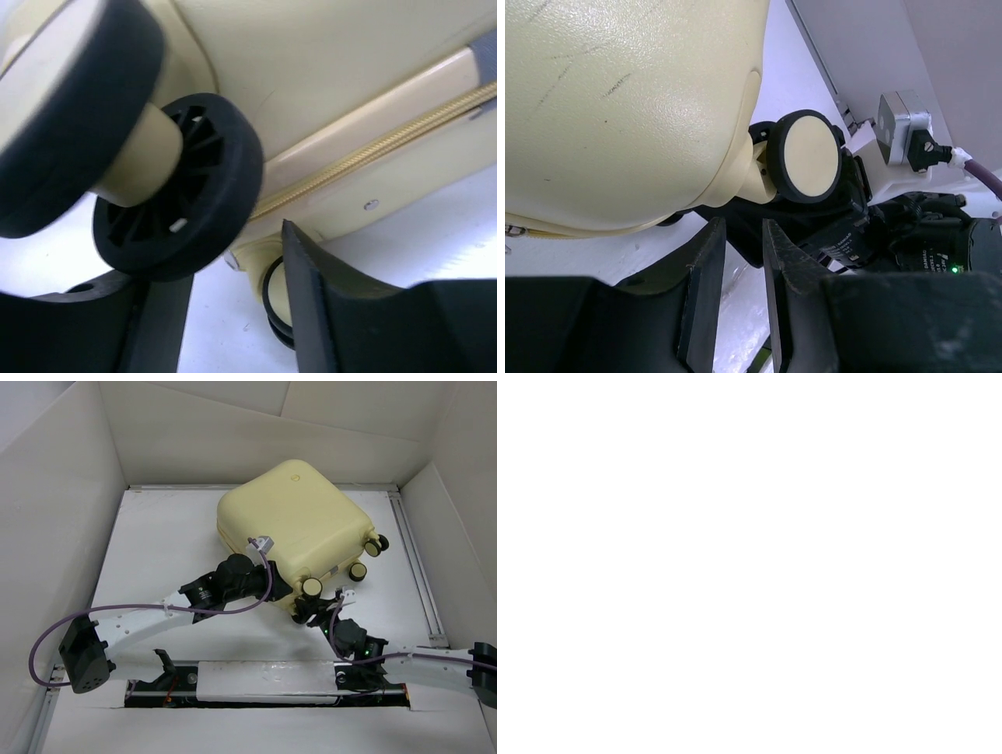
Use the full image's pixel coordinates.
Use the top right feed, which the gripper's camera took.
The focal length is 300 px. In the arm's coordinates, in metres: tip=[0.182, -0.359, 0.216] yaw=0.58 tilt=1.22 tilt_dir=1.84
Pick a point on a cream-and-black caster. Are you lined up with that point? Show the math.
Cream-and-black caster: pixel (804, 155)
Where the gripper would land if it went straight down: (619, 241)
Gap right in the picture ≈ 0.040 m
Gap up in the picture ≈ 0.042 m
Picture right, in the arm's axes = (cos(yaw), sin(yaw)) = (cos(0.58), sin(0.58)) = (0.836, 0.548)
Picture up, in the arm's axes = (-sin(yaw), cos(yaw)) = (-0.548, 0.836)
Move = gap right × picture right + gap up × picture up = 0.040 × (0.836, 0.548) + 0.042 × (-0.548, 0.836) = (0.010, 0.057) m
Goal = tip + move = (0.182, -0.359) + (0.010, 0.057) = (0.192, -0.302) m
Distance to move = √(0.010² + 0.057²) = 0.058 m
Lined up (within 0.02 m)? 0.058 ≥ 0.02, so no
